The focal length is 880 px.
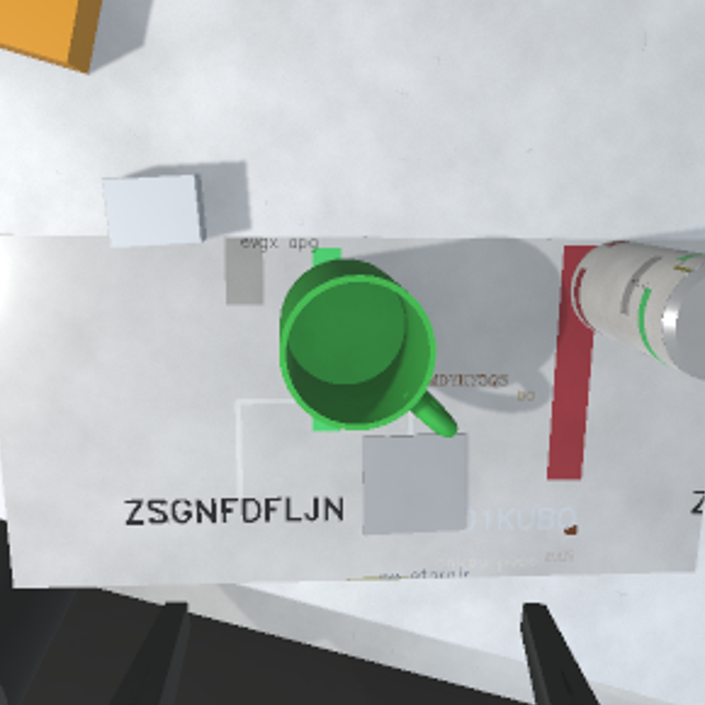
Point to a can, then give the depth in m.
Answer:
[679, 307], 0.377 m

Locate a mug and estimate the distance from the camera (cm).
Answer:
(358, 348), 50.2 cm

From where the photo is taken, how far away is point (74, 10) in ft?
1.377

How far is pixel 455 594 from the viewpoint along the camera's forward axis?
0.539m

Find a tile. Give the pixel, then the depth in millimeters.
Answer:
(414, 482), 521 millimeters

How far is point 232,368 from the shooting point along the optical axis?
50.2 cm

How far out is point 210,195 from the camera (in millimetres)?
485

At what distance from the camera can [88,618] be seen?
108.3 centimetres

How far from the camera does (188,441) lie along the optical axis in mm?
508

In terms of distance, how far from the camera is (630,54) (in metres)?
0.489

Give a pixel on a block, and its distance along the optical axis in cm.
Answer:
[154, 210], 45.0 cm
